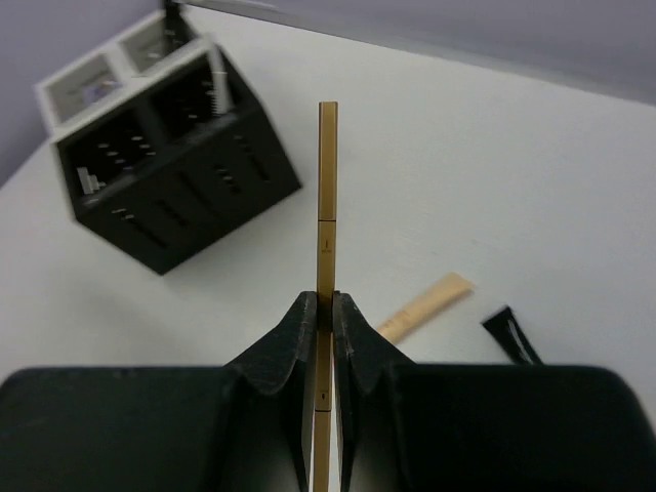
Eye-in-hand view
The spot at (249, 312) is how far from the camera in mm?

401 millimetres

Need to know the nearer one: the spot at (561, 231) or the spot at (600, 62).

The spot at (561, 231)

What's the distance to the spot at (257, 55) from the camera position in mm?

576 millimetres

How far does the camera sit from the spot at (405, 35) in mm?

534 millimetres

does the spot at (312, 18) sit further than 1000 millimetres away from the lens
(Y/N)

N

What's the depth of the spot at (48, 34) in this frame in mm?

580 millimetres

